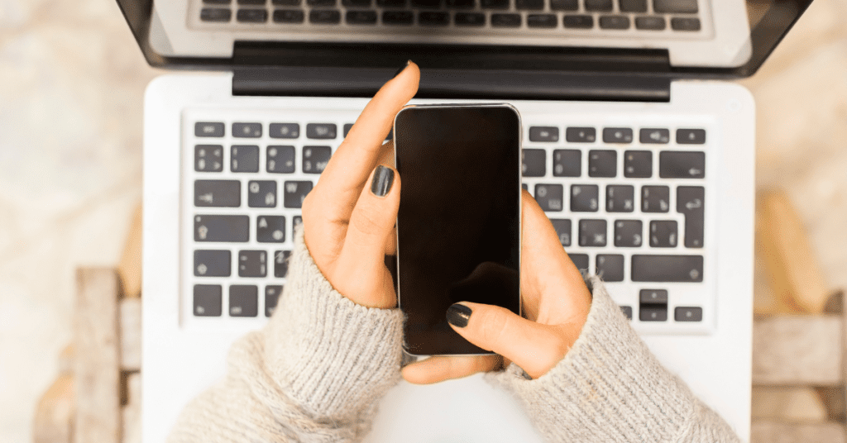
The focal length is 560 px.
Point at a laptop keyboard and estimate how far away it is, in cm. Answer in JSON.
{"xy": [563, 170], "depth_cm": 30.5}
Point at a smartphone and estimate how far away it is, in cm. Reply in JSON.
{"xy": [456, 217], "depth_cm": 26.9}
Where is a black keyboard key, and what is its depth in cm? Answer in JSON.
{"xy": [667, 269], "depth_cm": 30.6}
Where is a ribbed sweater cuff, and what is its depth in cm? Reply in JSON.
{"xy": [330, 344], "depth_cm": 26.5}
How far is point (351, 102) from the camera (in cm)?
30.5
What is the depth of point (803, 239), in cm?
40.7
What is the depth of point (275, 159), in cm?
30.2
